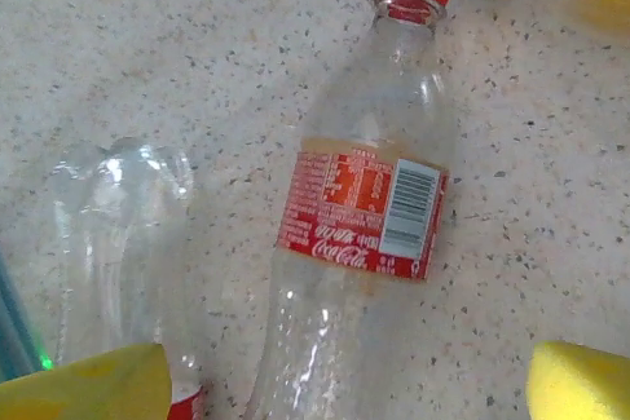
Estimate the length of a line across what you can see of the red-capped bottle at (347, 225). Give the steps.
Real span ≈ 5.7 cm
Opposite edges: (285, 211), (432, 246)
Span in the image = √((432 − 285)² + (246 − 211)²) = 151 px
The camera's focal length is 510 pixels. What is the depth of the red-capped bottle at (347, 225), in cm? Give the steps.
Distance = focal length × real span ÷ span in the image = 510 × 5.7 ÷ 151 = 19.3 cm
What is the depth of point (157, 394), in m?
0.09
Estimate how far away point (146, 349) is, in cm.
8.5
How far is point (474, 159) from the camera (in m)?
0.23
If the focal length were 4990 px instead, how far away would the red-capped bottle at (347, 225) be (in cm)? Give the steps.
Distance = focal length × real span ÷ span in the image = 4990 × 5.7 ÷ 151 = 188.4 cm
